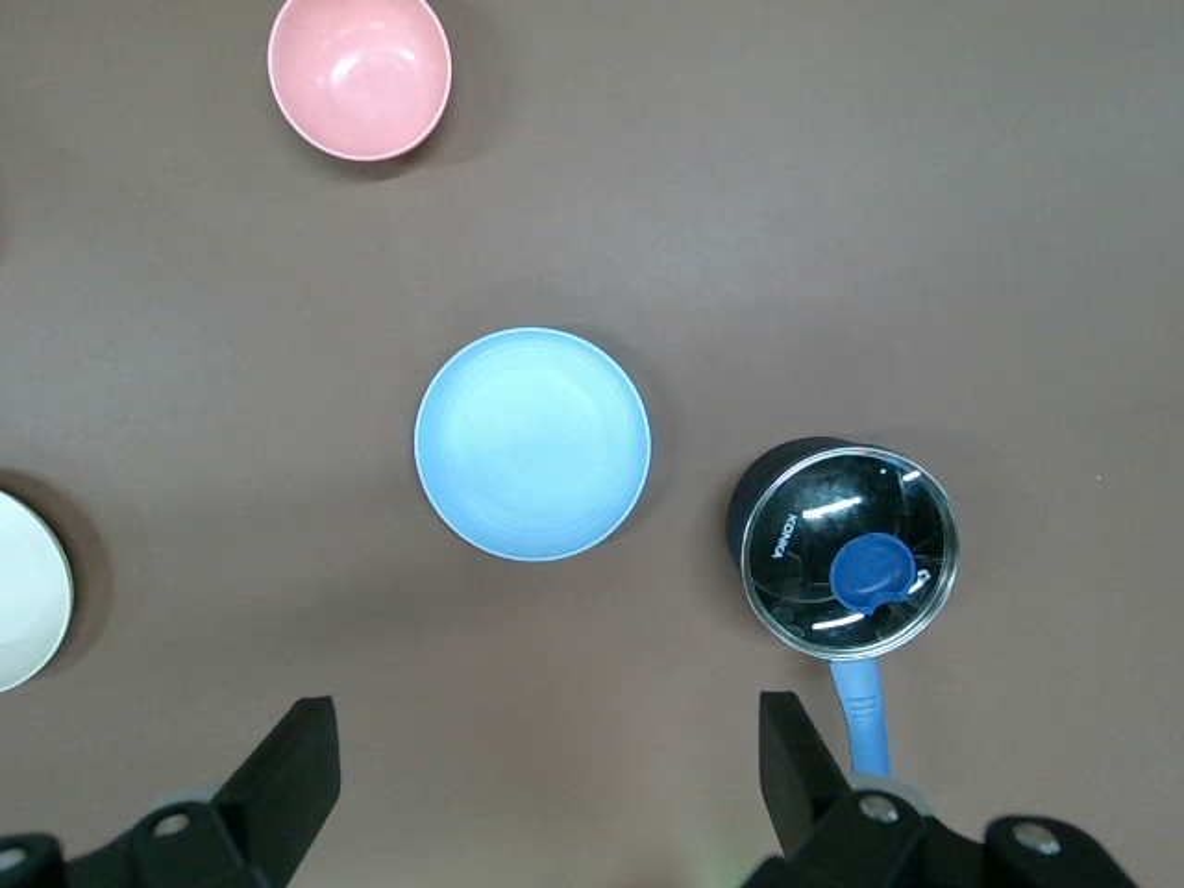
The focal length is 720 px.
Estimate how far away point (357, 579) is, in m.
0.65
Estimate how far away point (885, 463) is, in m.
0.55
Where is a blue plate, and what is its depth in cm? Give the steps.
Pixel: (531, 446)
Edge pixels: (415, 444), (652, 444)
Apparent size = 652 - 415 = 237 px
True size ≈ 20.0 cm
Depth = focal length × true size / apparent size = 720 × 20.0 / 237 = 60.8 cm
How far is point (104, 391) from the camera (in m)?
0.62
